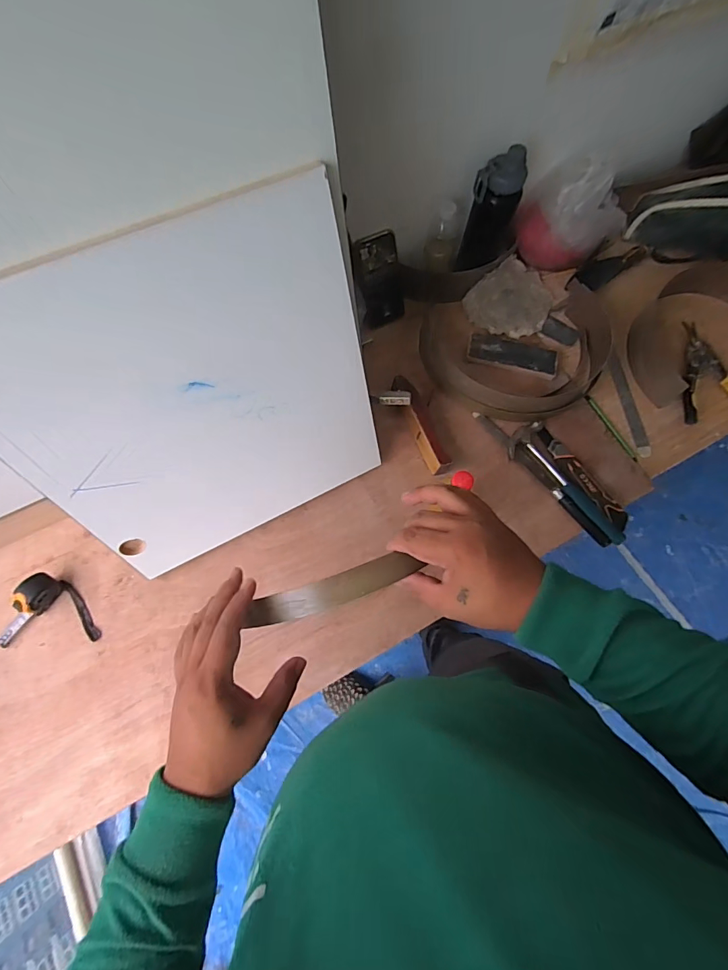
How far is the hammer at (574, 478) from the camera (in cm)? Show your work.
Edge pixels: (516, 431), (624, 541)
Real size parallel to the image plane ≈ 27.7 cm
Size in pixels = √((624 − 516)² + (541 − 431)²) = 154 px
Focal length ≈ 440 px
Depth = focal length × real size ÷ size in pixels = 440 × 27.7 ÷ 154 = 79.1 cm
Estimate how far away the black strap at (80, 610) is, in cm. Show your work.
Edge pixels: (63, 579), (97, 641)
Real size parallel to the image plane ≈ 11.6 cm
Size in pixels = √((97 − 63)² + (641 − 579)²) = 71 px
Depth = focal length × real size ÷ size in pixels = 440 × 11.6 ÷ 71 = 71.9 cm
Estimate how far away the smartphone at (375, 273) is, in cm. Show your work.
Edge pixels: (371, 235), (385, 326)
Real size parallel to the image plane ≈ 17.9 cm
Size in pixels = √((385 − 371)² + (326 − 235)²) = 92 px
Depth = focal length × real size ÷ size in pixels = 440 × 17.9 ÷ 92 = 85.6 cm
